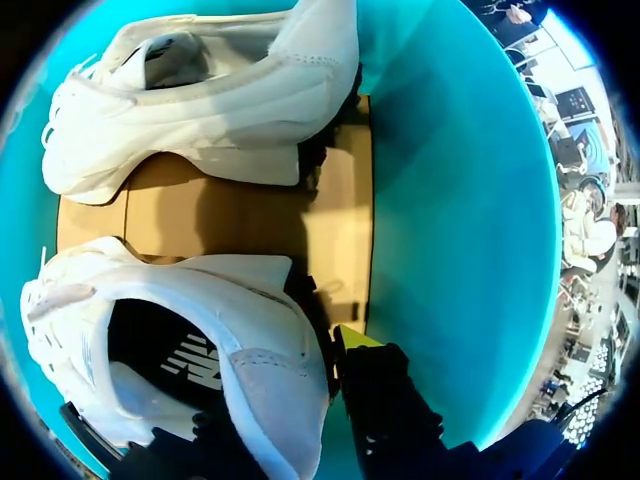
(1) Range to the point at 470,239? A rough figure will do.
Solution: 3in
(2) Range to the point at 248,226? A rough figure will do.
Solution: 6in
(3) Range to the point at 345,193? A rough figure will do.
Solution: 6in
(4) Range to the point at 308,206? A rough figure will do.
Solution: 6in
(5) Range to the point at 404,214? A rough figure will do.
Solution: 5in
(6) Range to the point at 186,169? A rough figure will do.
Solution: 5in
